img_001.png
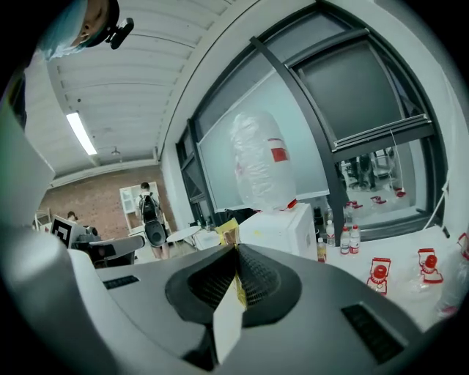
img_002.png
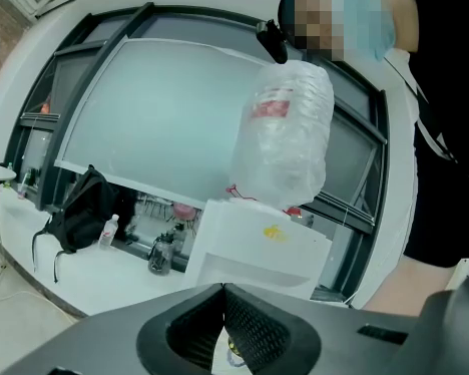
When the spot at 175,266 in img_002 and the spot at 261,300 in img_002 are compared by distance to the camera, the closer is the spot at 261,300 in img_002.
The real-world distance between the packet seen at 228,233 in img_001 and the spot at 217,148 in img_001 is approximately 164 centimeters.
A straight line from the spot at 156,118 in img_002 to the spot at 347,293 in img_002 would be 215 centimeters long.
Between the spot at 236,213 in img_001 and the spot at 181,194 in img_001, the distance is 186 centimeters.
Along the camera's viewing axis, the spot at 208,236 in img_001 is 187 centimeters out.
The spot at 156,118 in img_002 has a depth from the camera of 94 centimeters.
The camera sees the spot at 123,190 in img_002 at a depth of 87 centimeters.
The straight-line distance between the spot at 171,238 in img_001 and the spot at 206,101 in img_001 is 226 centimeters.
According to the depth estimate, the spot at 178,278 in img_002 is 70 centimeters from the camera.
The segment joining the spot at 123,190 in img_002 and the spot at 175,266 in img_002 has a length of 62 centimeters.
